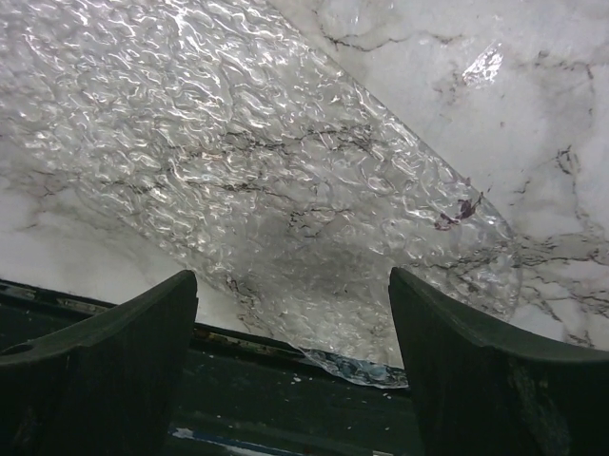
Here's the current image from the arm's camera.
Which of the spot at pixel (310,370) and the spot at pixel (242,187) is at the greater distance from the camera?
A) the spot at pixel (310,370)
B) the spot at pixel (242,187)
A)
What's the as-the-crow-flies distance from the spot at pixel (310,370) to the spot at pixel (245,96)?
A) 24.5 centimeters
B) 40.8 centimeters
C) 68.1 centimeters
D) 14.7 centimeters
D)
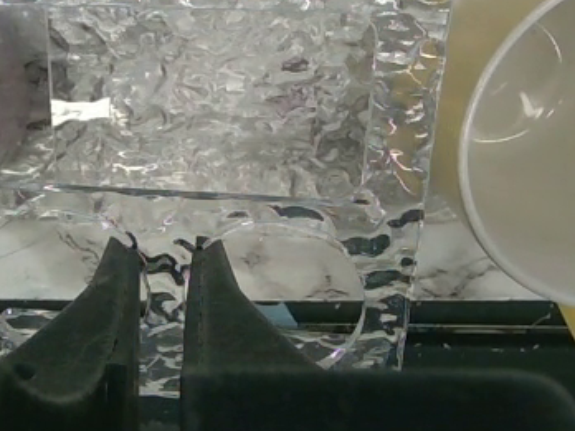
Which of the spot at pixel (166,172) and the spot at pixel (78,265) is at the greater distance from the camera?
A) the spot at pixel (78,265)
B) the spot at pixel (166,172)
A)
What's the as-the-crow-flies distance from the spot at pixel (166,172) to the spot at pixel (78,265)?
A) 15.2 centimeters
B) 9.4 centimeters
A)
